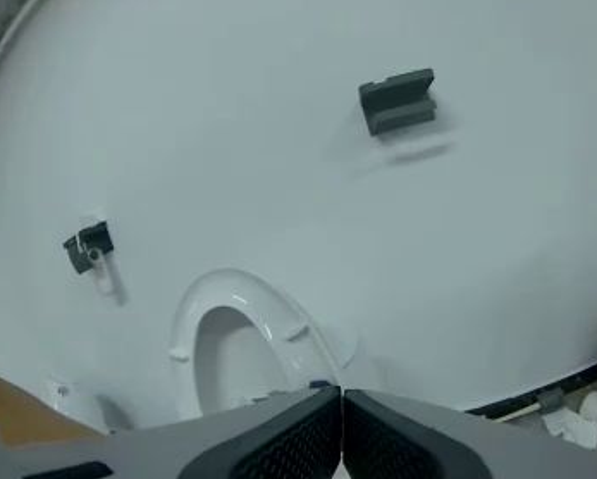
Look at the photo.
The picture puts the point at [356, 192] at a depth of 25.2 inches.
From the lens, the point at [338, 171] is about 25.3 inches away.
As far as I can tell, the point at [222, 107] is 27.2 inches from the camera.
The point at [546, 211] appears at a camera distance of 20.0 inches.
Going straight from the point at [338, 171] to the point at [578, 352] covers 39.5 inches.
